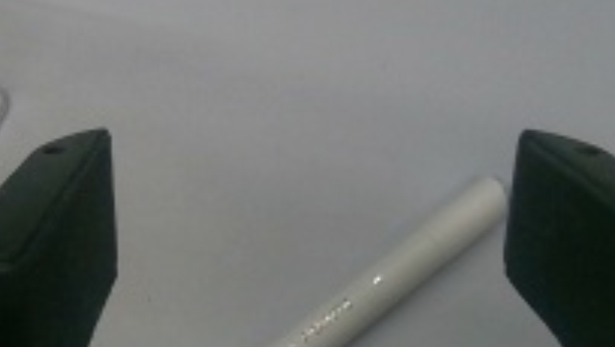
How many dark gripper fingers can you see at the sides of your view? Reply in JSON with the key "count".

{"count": 2}

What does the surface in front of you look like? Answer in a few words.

A plain, pale grey surface

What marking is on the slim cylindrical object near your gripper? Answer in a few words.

Shiny, silvery lettering

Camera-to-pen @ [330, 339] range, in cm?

Close to 18.2 centimeters.

